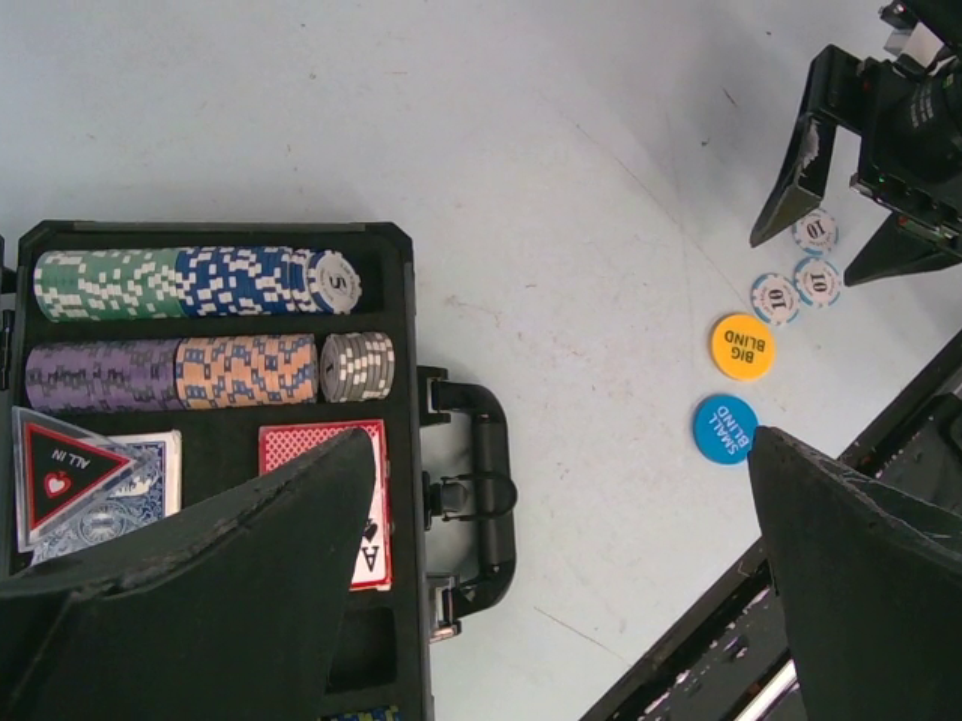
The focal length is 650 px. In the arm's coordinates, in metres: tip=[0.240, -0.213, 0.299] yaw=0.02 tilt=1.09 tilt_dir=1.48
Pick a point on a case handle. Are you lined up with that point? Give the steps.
Case handle: at (475, 481)
Spot straight below the gripper: (477, 475)
Error right in the picture ~ -0.001 m
Error up in the picture ~ -0.004 m
Picture right, in the arm's axes = (cos(yaw), sin(yaw)) = (cos(0.02), sin(0.02)) = (1.000, 0.020)
Picture up, in the arm's axes = (-sin(yaw), cos(yaw)) = (-0.020, 1.000)
Move = error right * picture right + error up * picture up = -0.001 * (1.000, 0.020) + (-0.004) * (-0.020, 1.000) = (-0.001, -0.004) m
Goal = tip + move = (0.240, -0.213) + (-0.001, -0.004) = (0.239, -0.217) m
Distance to move = sqrt((-0.001)**2 + (-0.004)**2) = 0.004 m
Lined up (within 0.02 m)? 0.004 < 0.02, so yes
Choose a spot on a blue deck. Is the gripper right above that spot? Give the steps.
Blue deck: at (137, 496)
Spot straight below the gripper: (477, 475)
Error right in the picture ~ -0.177 m
Error up in the picture ~ -0.012 m
Picture right, in the arm's axes = (cos(yaw), sin(yaw)) = (cos(0.02), sin(0.02)) = (1.000, 0.020)
Picture up, in the arm's axes = (-sin(yaw), cos(yaw)) = (-0.020, 1.000)
Move = error right * picture right + error up * picture up = -0.177 * (1.000, 0.020) + (-0.012) * (-0.020, 1.000) = (-0.177, -0.016) m
Goal = tip + move = (0.240, -0.213) + (-0.177, -0.016) = (0.063, -0.229) m
Distance to move = sqrt((-0.177)**2 + (-0.016)**2) = 0.178 m
Lined up (within 0.02 m)? 0.178 >= 0.02, so no
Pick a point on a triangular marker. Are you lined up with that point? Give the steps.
Triangular marker: at (59, 463)
Spot straight below the gripper: (477, 475)
Error right in the picture ~ -0.211 m
Error up in the picture ~ 0.004 m
Picture right, in the arm's axes = (cos(yaw), sin(yaw)) = (cos(0.02), sin(0.02)) = (1.000, 0.020)
Picture up, in the arm's axes = (-sin(yaw), cos(yaw)) = (-0.020, 1.000)
Move = error right * picture right + error up * picture up = -0.211 * (1.000, 0.020) + 0.004 * (-0.020, 1.000) = (-0.211, 0.000) m
Goal = tip + move = (0.240, -0.213) + (-0.211, 0.000) = (0.029, -0.213) m
Distance to move = sqrt((-0.211)**2 + 0.000**2) = 0.211 m
Lined up (within 0.02 m)? 0.211 >= 0.02, so no
